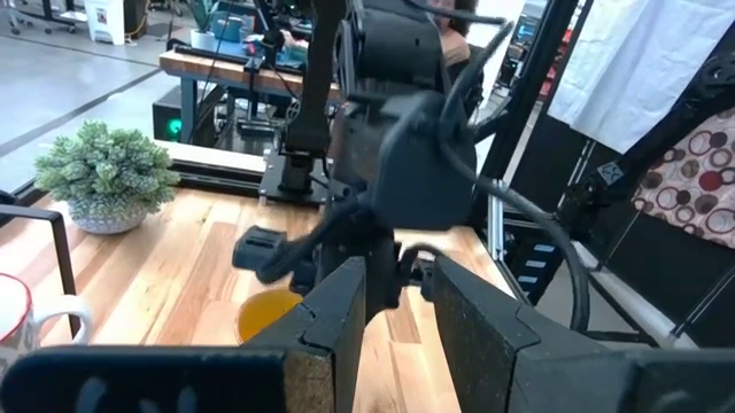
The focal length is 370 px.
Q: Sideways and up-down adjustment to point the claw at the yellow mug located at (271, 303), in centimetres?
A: Left by 10.8 centimeters / down by 15.7 centimeters
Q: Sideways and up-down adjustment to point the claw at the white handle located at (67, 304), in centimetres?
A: Left by 20.6 centimeters / down by 8.4 centimeters
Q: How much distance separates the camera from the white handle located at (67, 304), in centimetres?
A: About 23.8 centimeters
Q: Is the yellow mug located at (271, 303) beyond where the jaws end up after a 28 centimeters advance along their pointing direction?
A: No
